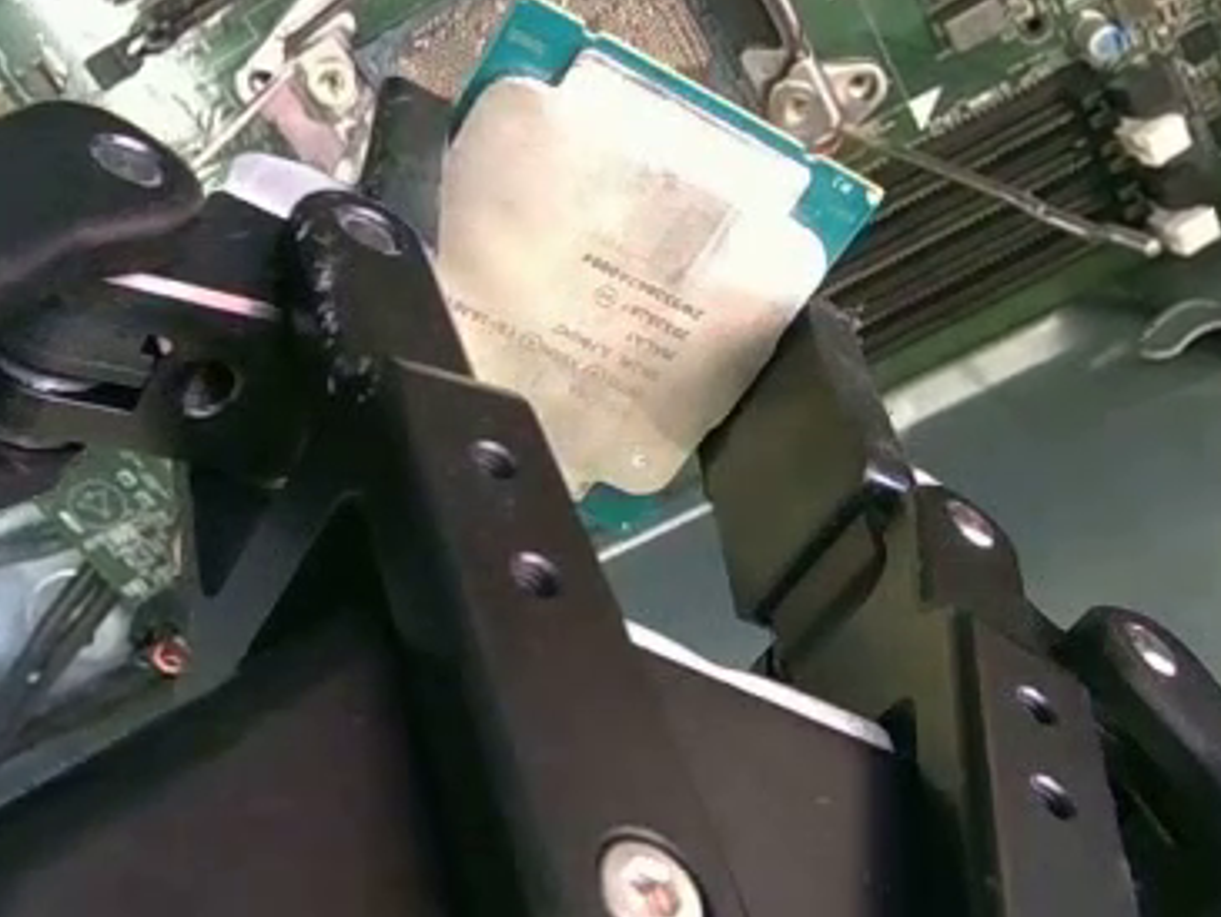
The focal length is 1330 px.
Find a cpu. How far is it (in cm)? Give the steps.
Pixel: (623, 279)
Edge pixels: (441, 173), (767, 359)
Span in the image = √((767 - 441)² + (359 - 173)²) = 375 px
Actual span ≈ 4.1 cm
Depth = focal length · actual span / span in the image = 1330 · 4.1 / 375 = 14.5 cm
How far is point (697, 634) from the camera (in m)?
0.25
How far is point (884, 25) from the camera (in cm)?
23.9
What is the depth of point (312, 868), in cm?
6.4
